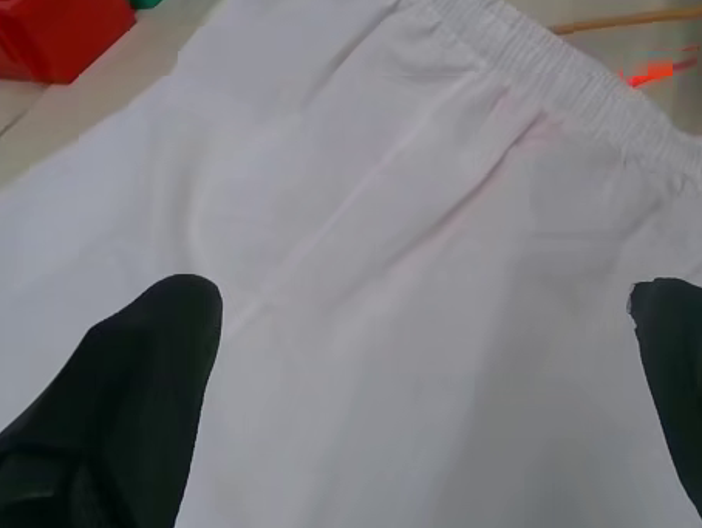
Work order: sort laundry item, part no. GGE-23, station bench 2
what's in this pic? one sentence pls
A white garment with an elasticated edge lies spread out below two dark gripper fingers, with a few colourful items around its edges.
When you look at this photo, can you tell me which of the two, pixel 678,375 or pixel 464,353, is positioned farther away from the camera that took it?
Pixel 464,353.
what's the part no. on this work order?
Part no. GGE-23
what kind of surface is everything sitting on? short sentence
It's a pale, beige-looking flat surface.
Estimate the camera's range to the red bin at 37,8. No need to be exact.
Around 0.47 m.
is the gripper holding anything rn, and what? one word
Nothing
